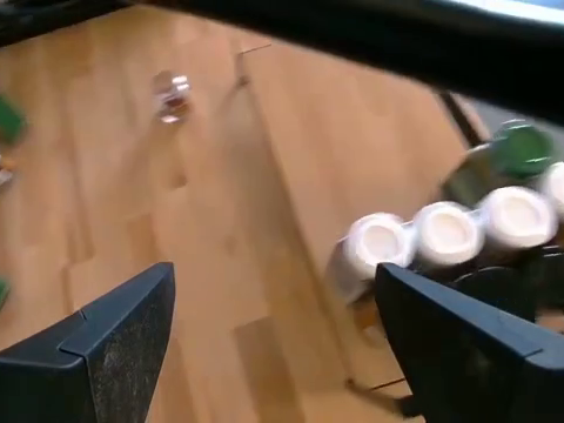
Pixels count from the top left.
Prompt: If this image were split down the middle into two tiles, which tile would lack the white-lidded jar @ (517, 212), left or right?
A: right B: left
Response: B

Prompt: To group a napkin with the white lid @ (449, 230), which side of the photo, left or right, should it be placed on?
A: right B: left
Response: A

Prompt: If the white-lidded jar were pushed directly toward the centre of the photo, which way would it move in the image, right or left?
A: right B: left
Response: B

